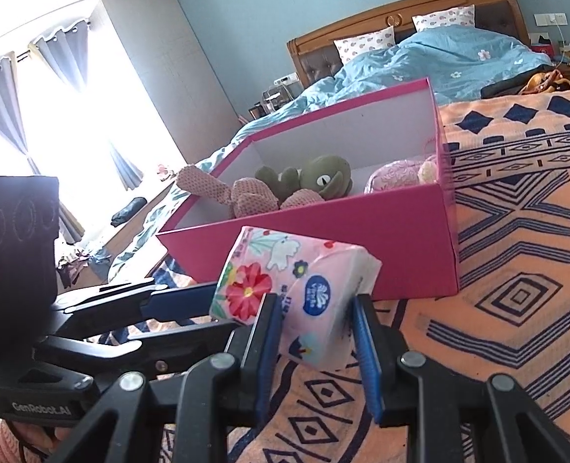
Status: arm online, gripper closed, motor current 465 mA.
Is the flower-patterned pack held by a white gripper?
No, the gripper holding the pack is black.
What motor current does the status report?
465 mA
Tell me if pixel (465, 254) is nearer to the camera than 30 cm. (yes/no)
yes
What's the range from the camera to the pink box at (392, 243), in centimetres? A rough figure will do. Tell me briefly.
Relative to the camera, the pink box at (392, 243) sits at a depth of 19 cm.
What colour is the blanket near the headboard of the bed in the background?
The blanket near the headboard is light blue.
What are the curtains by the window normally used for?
Blocking light and giving privacy
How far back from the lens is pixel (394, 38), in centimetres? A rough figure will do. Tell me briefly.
The camera sees pixel (394, 38) at a depth of 162 cm.
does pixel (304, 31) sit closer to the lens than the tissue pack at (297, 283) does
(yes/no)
no
